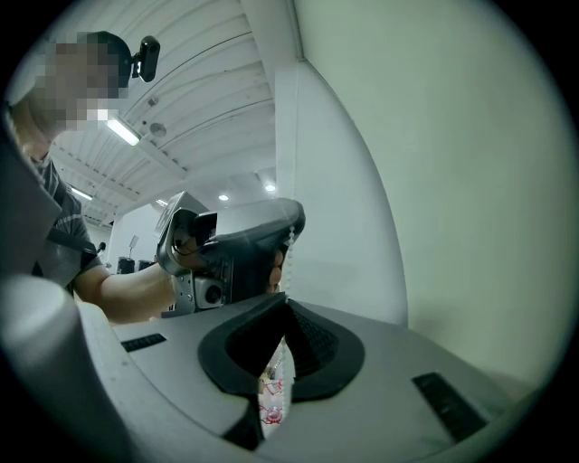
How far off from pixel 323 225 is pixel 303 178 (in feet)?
0.386

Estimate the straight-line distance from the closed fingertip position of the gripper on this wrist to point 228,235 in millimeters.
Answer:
66

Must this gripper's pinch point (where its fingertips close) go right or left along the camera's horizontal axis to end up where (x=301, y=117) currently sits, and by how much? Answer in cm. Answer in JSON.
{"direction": "right", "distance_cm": 5.9}

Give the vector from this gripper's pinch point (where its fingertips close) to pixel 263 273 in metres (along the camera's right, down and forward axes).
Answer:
(-0.018, -0.002, 0.048)

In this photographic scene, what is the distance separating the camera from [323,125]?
0.318 m

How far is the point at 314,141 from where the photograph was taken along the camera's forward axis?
309 millimetres

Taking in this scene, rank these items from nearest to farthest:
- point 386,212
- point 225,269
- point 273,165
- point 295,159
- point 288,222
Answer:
point 288,222, point 225,269, point 386,212, point 295,159, point 273,165

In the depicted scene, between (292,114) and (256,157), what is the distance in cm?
153.2

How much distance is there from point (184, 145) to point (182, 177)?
64.5 centimetres

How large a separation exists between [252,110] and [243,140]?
1.407 ft

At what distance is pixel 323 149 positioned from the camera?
296 mm

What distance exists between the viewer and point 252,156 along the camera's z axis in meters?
1.708

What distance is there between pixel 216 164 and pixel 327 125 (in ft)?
6.508

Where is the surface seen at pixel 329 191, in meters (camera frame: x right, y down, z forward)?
(0.093, -0.080, 0.268)

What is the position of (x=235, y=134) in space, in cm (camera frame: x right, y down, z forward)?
(-59.5, -116.0, 140.3)

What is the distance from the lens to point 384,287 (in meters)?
0.199

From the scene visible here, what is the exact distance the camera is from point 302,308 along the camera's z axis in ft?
0.289

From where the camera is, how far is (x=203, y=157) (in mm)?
1683

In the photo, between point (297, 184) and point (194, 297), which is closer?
point (194, 297)

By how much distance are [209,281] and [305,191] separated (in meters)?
0.240

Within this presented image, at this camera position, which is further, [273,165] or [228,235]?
[273,165]

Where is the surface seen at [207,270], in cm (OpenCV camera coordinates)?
(-8.8, 4.7, 14.0)

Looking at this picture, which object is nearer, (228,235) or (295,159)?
(228,235)

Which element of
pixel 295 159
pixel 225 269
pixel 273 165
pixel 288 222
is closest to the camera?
pixel 288 222

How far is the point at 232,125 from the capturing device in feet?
4.186

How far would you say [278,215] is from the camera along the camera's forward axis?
4.40 inches
